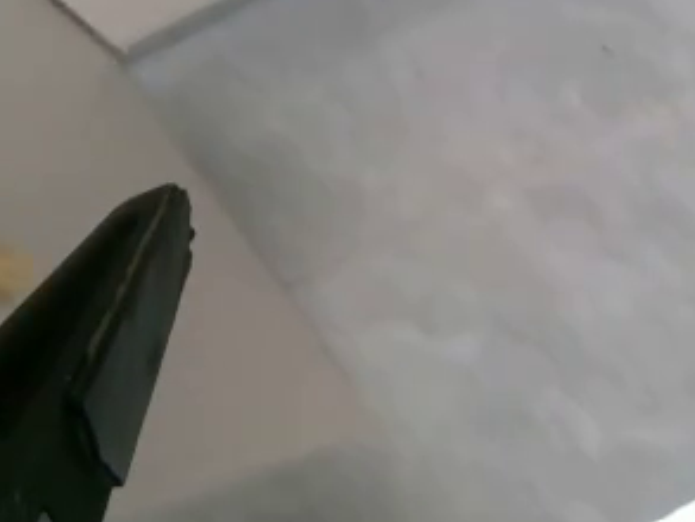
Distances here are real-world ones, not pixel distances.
[INFO] point <402, 172> ↔ point <653, 504> distance: 342 mm
[INFO] estimated depth of point <674, 3>: 633 mm
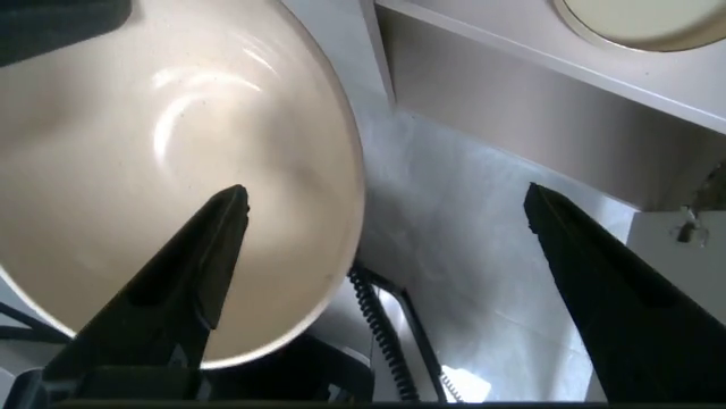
[INFO] point <441, 264> ↔ point <530, 141> distance: 265 mm
[INFO] estimated depth of point <530, 141>: 556 mm
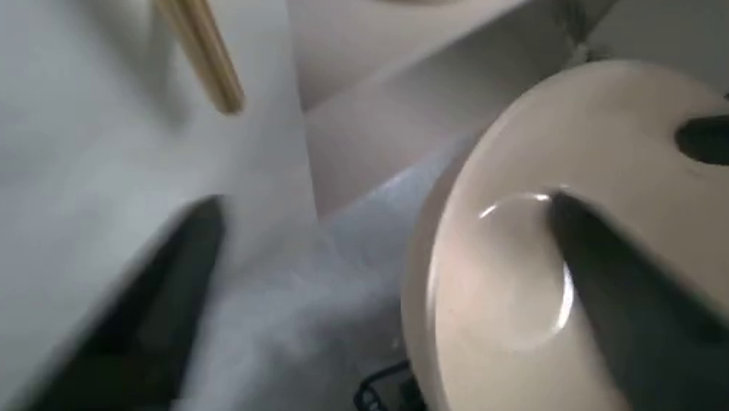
[INFO] point <536, 256> ↔ point <504, 262> distance: 14 mm
[INFO] estimated depth of point <13, 163>: 169 mm
